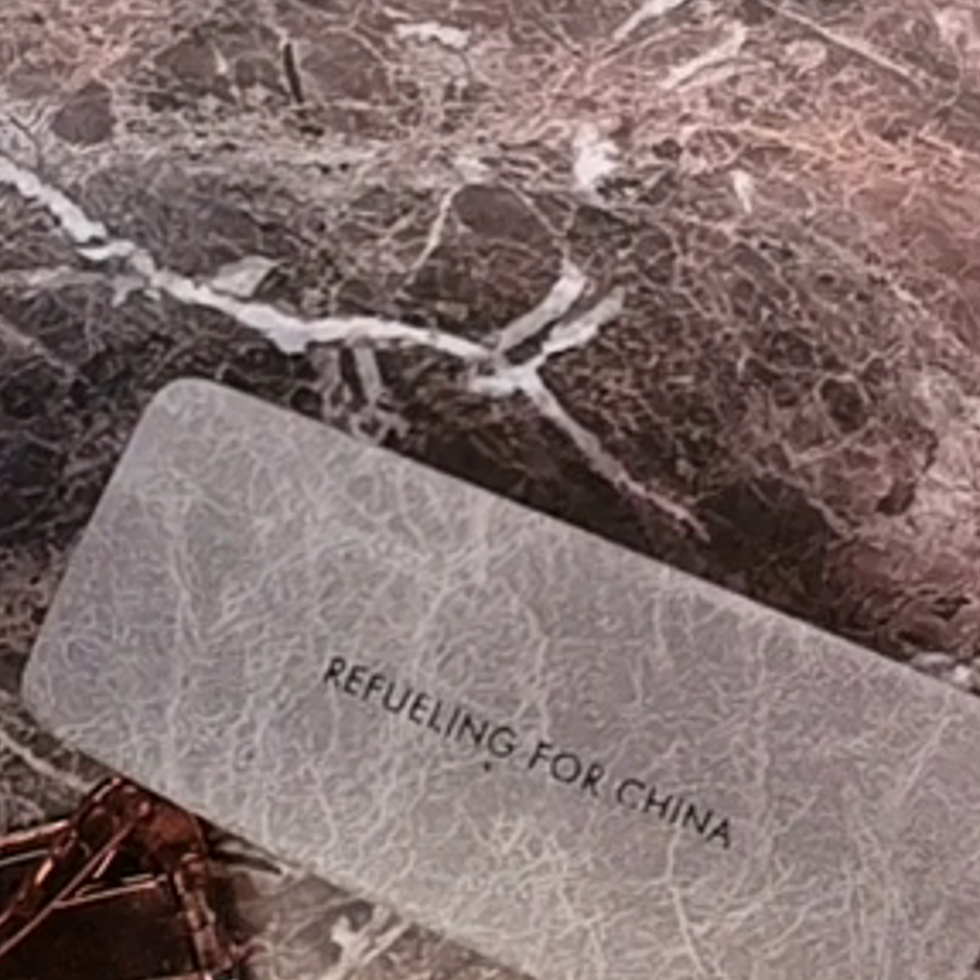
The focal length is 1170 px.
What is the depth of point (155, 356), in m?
0.23
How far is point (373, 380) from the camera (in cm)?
22.5
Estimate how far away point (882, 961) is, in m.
0.15
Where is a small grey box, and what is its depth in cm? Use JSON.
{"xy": [694, 810], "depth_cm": 16.5}
